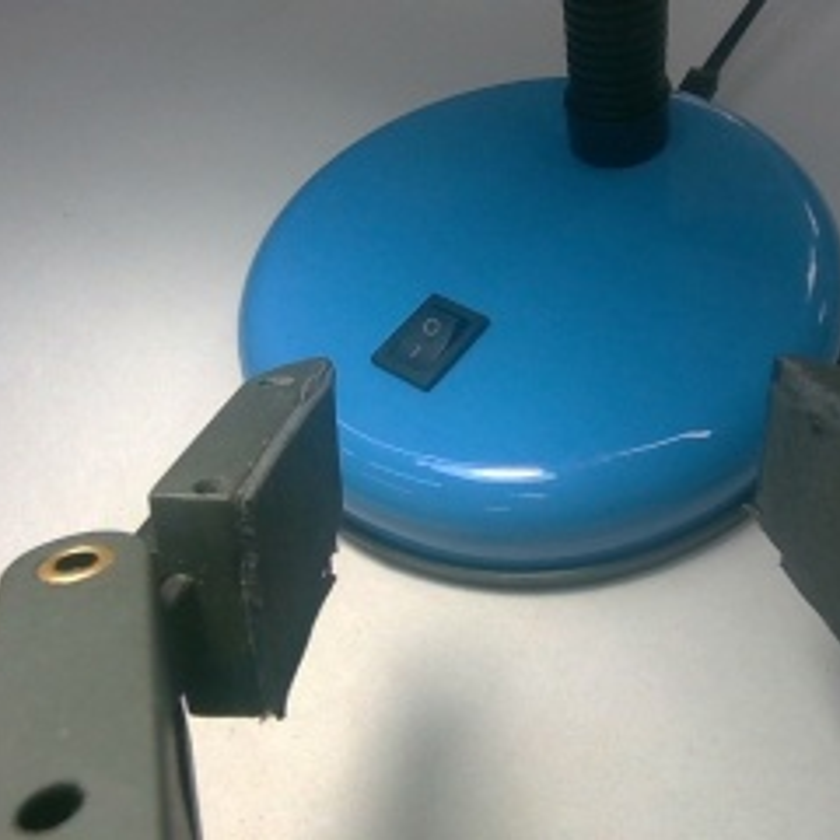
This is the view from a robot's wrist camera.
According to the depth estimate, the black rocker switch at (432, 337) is 6 in from the camera.
